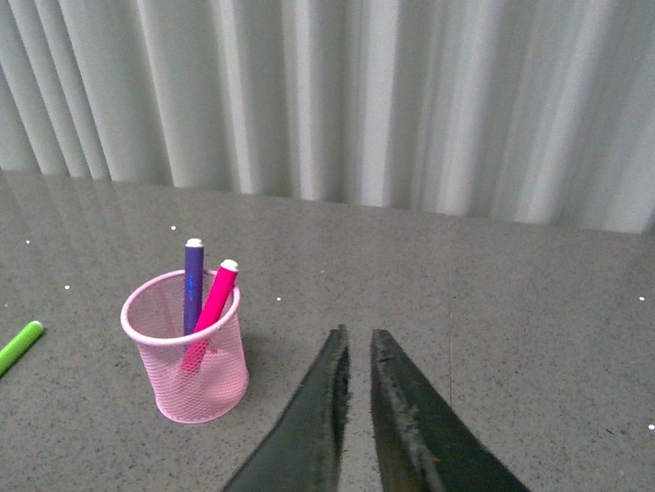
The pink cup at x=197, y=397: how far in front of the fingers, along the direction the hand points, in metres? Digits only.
0.139
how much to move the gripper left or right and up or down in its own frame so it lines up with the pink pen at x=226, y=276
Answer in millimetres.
86 left and 105 down
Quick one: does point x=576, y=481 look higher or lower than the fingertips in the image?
lower
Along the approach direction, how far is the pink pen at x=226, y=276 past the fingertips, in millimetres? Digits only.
187
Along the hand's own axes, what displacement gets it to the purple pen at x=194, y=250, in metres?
0.116 left, 0.095 down and 0.209 forward
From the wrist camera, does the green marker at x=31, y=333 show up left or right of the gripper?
left
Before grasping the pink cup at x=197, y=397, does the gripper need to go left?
yes
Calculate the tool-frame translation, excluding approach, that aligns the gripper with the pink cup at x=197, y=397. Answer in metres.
0.109 left and 0.185 down
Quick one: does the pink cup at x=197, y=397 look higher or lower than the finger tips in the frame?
lower
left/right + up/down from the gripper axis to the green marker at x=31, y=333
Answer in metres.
0.304 left and 0.203 down
